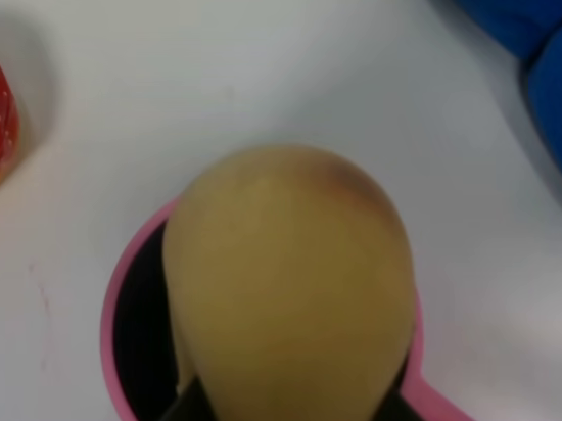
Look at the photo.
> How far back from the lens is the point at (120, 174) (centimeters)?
It's roughly 23.1 cm from the lens.
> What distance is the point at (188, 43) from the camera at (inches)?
Close to 9.6 in.
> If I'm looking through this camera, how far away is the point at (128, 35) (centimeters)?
Roughly 24.4 cm.
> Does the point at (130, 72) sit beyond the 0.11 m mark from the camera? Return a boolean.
True
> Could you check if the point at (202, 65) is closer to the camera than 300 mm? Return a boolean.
True
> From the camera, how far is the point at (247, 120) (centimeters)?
23.5 cm, roughly.
